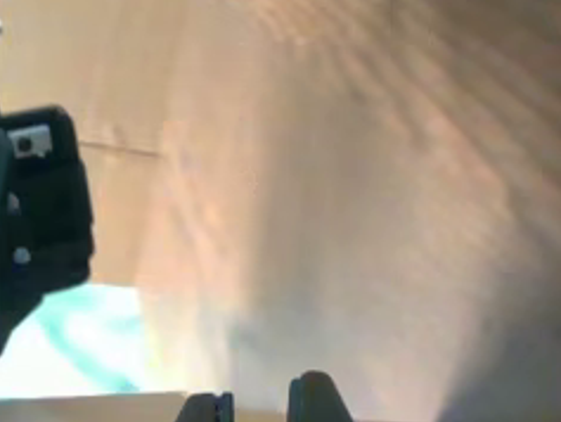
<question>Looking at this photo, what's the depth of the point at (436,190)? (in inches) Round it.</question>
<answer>I'd say 13in.</answer>
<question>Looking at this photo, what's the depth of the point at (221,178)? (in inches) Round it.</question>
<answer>I'd say 26in.</answer>
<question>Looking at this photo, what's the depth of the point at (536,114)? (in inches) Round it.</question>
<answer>I'd say 10in.</answer>
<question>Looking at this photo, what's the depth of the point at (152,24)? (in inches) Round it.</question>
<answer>I'd say 39in.</answer>
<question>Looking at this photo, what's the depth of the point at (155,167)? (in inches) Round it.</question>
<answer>I'd say 41in.</answer>
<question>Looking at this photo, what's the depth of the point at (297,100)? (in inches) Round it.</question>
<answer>I'd say 20in.</answer>
